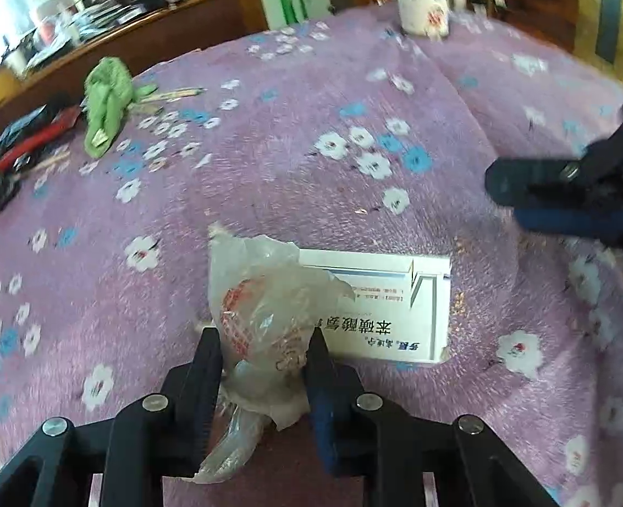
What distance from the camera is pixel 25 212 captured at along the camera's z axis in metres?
0.259

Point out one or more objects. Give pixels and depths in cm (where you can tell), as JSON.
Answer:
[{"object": "crumpled clear plastic wrapper", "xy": [265, 319]}, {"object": "green cloth", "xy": [105, 104], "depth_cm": 31.3}, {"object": "purple flowered tablecloth", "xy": [319, 159], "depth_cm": 23.0}]

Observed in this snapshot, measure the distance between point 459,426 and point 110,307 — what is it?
0.187 m

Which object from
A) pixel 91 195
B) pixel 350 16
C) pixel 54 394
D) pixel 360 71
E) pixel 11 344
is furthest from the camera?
pixel 350 16

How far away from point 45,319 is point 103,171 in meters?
0.161

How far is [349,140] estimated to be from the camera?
24.0cm

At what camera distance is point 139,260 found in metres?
0.192

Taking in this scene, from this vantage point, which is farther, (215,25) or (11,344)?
(215,25)

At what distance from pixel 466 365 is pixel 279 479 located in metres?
0.092

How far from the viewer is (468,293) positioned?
0.155 meters

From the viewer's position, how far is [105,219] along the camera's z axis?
8.85 inches

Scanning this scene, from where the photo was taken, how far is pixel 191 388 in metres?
0.082

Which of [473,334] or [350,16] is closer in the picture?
[473,334]

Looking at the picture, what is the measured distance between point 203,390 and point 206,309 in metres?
0.087

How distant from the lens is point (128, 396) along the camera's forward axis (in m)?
0.139

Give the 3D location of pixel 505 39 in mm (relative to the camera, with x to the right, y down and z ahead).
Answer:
(293, -298, 355)

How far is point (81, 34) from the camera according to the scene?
1.506 feet

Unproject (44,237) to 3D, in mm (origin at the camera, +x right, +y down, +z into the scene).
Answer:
(-229, -14, 225)
